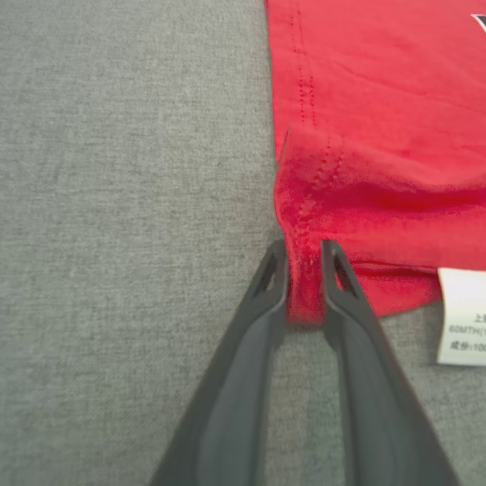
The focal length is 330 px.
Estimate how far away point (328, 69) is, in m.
0.150
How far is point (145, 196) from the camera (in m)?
0.109
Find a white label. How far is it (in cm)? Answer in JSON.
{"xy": [480, 333], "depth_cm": 9.8}
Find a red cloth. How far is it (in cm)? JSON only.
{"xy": [463, 167], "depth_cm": 13.8}
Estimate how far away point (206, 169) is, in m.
0.117
